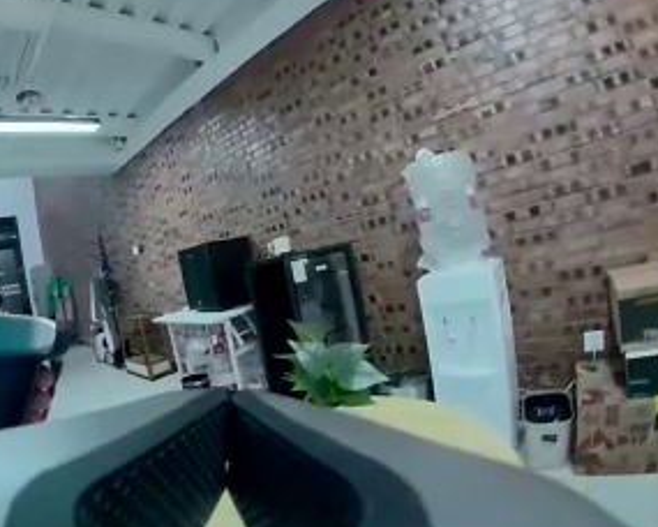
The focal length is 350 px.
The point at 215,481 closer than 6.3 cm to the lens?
Nope.
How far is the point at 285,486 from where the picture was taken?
9.1 cm.
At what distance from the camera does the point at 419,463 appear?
8.2 cm.
